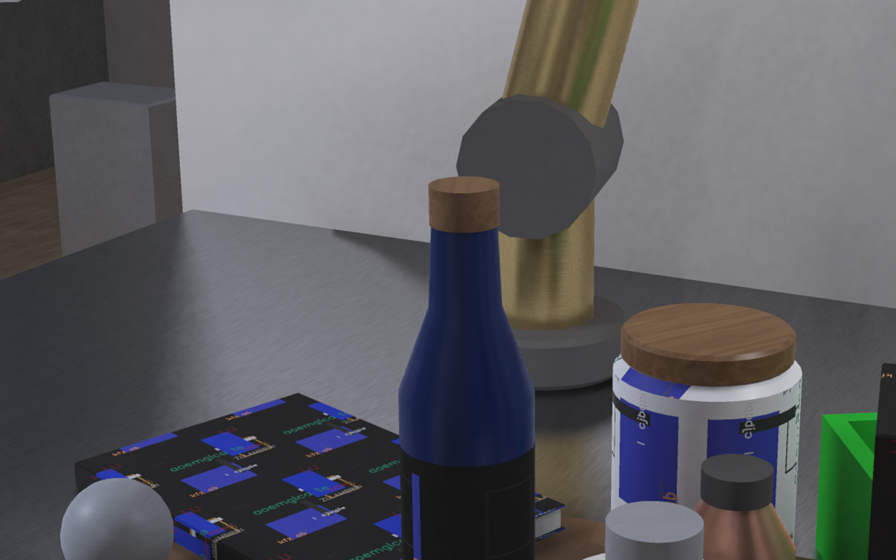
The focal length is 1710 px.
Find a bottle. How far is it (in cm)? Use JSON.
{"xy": [466, 396], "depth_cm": 72.1}
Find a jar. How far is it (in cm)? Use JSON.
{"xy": [703, 402], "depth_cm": 77.1}
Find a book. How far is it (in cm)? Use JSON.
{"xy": [278, 484], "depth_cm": 96.0}
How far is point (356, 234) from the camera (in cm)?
151.7
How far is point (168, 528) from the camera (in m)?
0.86
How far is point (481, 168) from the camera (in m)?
1.11
